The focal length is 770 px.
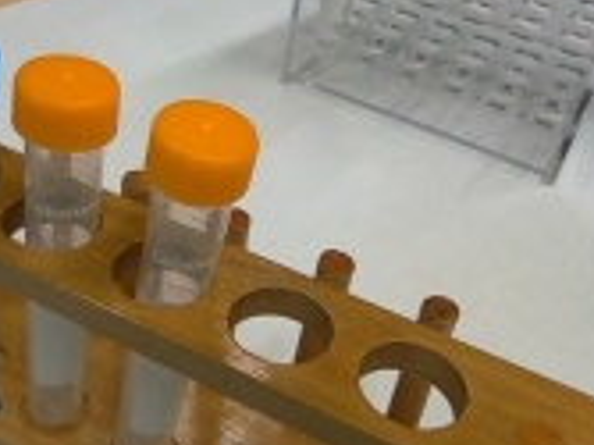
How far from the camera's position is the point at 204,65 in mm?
424

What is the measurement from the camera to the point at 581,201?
14.69 inches

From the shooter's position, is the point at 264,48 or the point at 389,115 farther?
the point at 264,48

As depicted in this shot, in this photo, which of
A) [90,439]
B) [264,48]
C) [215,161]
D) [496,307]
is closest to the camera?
[215,161]

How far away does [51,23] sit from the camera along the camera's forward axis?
43.8cm

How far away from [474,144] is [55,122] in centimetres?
28.0

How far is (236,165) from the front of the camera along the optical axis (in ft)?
0.473

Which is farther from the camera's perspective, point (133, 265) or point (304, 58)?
point (304, 58)

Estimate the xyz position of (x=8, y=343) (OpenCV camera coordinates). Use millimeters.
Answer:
(-89, 37, 239)

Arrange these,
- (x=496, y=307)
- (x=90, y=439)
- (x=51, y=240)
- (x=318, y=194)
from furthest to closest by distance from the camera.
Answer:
1. (x=318, y=194)
2. (x=496, y=307)
3. (x=90, y=439)
4. (x=51, y=240)

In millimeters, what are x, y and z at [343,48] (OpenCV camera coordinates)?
(24, -90, 398)

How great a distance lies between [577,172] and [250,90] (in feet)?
0.572

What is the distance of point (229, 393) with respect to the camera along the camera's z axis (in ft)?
0.517

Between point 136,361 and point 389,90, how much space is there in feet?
0.835

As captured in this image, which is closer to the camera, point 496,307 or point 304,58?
point 496,307

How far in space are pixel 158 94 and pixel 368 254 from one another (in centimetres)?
14.8

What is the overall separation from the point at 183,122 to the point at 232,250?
1.68 inches

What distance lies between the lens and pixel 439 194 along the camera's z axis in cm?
36.2

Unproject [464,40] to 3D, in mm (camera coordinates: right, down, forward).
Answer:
(79, -86, 367)

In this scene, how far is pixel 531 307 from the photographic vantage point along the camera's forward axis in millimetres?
309

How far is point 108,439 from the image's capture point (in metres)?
0.218

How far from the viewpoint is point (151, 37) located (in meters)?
0.443

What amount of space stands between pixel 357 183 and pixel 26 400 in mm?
187
